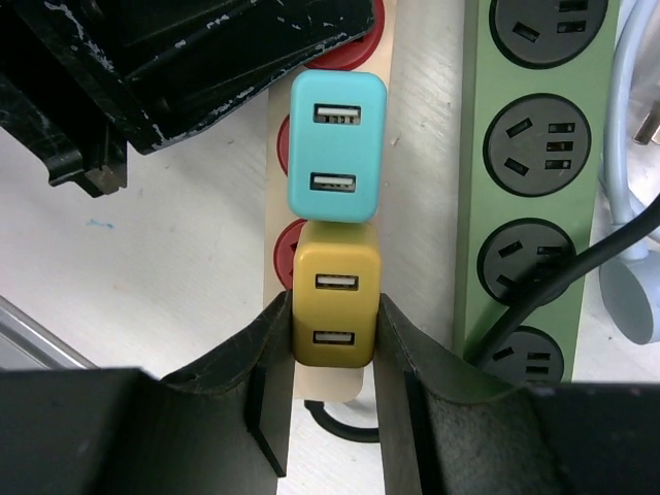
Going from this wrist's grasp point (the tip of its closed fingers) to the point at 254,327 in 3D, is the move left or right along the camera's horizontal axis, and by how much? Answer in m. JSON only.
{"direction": "left", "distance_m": 0.021}

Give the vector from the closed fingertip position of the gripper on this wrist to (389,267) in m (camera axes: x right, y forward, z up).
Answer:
(0.026, 0.048, 0.011)

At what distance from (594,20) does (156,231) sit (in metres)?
0.208

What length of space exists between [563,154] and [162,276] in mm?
197

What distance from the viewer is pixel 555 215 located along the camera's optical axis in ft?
0.500

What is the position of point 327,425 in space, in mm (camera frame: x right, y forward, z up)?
(-6, 212, -90)

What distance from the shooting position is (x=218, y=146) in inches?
7.67

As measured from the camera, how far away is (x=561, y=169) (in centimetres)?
14.6

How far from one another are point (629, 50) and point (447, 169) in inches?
3.03

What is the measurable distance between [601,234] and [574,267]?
4.6 centimetres

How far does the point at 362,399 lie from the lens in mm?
219

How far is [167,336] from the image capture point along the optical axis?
22.9 centimetres

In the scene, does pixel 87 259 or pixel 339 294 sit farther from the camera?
pixel 87 259

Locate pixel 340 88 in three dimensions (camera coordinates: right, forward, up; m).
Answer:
(0.001, 0.108, 0.044)

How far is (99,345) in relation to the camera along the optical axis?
0.239 meters

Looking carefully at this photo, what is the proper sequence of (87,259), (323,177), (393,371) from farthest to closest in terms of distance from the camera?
(87,259) → (323,177) → (393,371)

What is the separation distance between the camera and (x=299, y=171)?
11.4cm

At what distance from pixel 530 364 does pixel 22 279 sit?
27.6 cm

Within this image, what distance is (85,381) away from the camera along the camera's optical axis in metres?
0.034

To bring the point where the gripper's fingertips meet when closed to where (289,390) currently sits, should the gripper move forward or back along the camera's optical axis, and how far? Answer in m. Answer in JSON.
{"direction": "back", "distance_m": 0.031}

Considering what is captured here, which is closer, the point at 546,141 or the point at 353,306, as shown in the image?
the point at 353,306

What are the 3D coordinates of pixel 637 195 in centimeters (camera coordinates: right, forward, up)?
(12.8, 17.1, 2.5)

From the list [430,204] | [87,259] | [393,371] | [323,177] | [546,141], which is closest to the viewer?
[393,371]

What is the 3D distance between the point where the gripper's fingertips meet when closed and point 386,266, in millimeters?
56

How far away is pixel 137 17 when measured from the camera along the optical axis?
0.109 meters

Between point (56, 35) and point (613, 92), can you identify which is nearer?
point (56, 35)

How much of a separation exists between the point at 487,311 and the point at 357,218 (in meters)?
0.082
